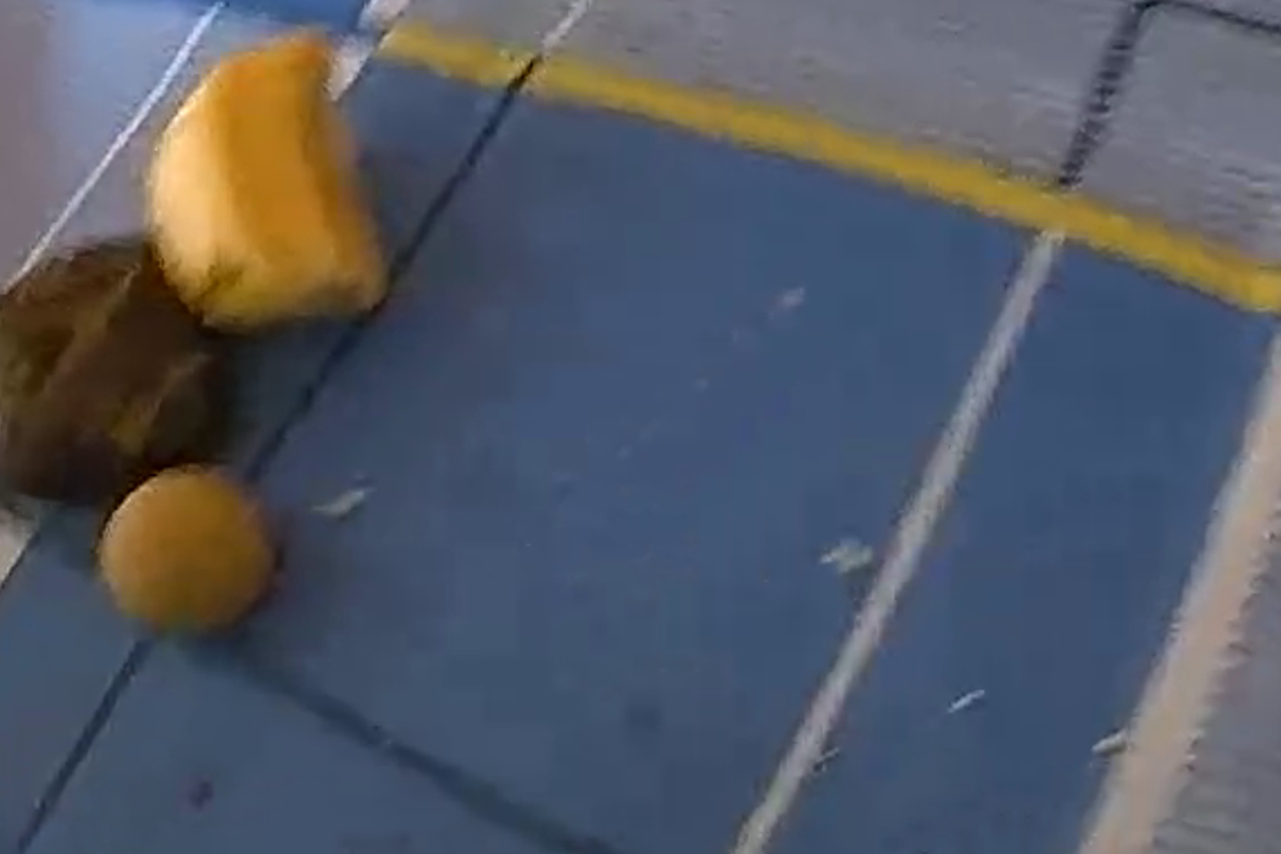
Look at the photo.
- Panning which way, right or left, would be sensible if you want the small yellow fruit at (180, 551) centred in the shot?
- left
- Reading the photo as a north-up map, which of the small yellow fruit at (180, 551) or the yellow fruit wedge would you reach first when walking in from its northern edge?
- the yellow fruit wedge
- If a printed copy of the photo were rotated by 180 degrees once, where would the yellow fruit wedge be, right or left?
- right
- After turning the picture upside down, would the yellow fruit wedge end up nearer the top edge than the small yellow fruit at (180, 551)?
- no
